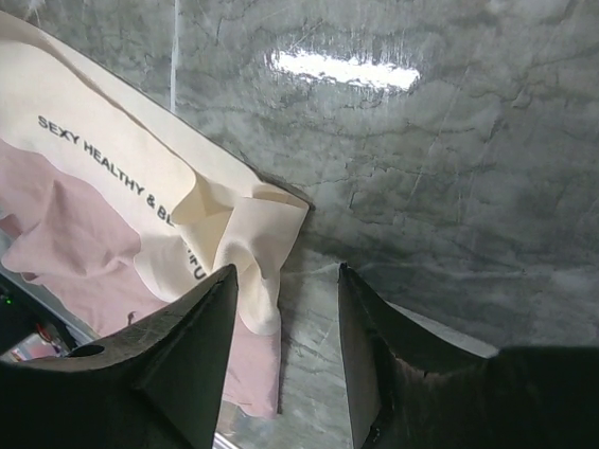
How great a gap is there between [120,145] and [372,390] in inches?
6.40

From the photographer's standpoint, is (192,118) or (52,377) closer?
(52,377)

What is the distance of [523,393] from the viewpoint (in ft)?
0.105

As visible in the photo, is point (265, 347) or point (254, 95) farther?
point (265, 347)

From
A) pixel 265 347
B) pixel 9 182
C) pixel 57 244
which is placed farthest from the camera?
pixel 9 182

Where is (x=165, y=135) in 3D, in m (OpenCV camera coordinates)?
(-0.054, -0.036, 0.168)

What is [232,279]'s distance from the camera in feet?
0.465

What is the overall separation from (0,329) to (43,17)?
0.508m

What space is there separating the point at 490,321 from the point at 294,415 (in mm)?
167

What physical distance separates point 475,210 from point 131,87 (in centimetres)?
13.5

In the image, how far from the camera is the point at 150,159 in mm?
184

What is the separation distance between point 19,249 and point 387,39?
27.4cm

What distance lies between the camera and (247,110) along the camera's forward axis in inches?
5.32

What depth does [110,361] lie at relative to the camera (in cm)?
6.5

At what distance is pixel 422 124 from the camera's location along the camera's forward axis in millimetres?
103

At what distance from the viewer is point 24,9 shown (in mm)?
178

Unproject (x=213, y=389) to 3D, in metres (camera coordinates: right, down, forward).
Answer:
(-0.023, 0.045, 0.113)

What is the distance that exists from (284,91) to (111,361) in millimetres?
87

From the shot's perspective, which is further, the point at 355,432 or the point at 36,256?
the point at 36,256

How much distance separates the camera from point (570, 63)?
7.9 cm

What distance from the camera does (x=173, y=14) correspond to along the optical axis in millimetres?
131

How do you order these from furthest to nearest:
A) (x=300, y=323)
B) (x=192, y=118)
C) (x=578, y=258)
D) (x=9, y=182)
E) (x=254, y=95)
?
1. (x=9, y=182)
2. (x=300, y=323)
3. (x=192, y=118)
4. (x=254, y=95)
5. (x=578, y=258)

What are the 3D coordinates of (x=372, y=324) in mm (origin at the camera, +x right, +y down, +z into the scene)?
(16, 22, 91)
